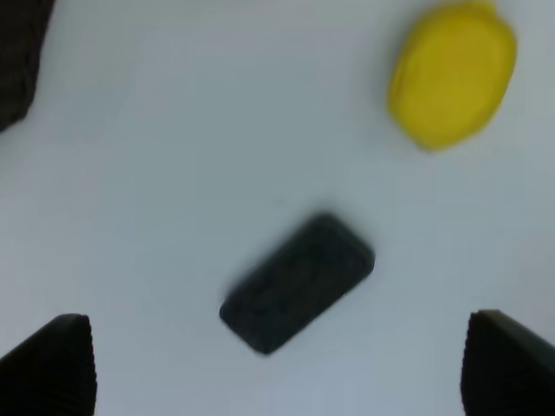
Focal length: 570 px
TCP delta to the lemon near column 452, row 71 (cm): 9.5 right, then 2.0 up, then 18.8 forward
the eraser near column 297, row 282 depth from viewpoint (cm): 37.9
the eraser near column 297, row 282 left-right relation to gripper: right
